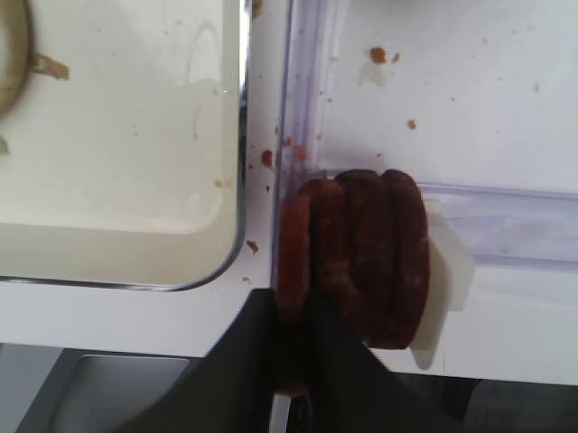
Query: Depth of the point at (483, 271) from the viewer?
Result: About 7.5 inches
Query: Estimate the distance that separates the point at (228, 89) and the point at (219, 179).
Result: About 1.4 inches
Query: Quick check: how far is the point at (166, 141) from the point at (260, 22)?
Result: About 2.2 inches
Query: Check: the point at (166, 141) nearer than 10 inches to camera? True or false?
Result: True
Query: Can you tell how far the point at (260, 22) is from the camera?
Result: About 5.8 inches
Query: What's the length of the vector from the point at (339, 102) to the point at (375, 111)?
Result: About 0.5 inches
